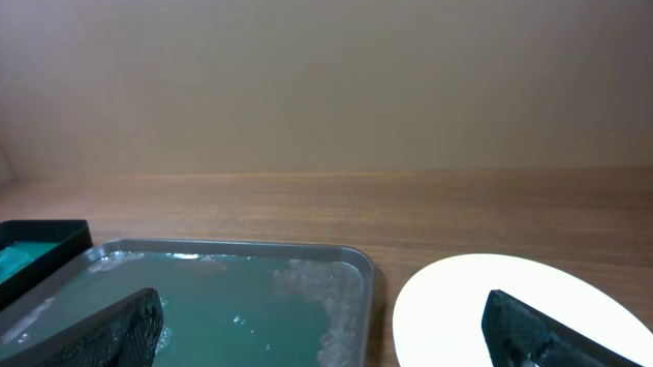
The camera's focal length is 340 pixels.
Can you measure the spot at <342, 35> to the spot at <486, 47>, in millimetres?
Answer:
218 mm.
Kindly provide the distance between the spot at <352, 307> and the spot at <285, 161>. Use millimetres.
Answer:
384 mm.
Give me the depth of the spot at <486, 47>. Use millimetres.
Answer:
499 mm.
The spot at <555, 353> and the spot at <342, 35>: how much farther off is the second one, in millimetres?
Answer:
466 mm.
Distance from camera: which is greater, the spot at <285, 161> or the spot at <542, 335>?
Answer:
The spot at <285, 161>.
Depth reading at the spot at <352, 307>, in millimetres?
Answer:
332 mm.
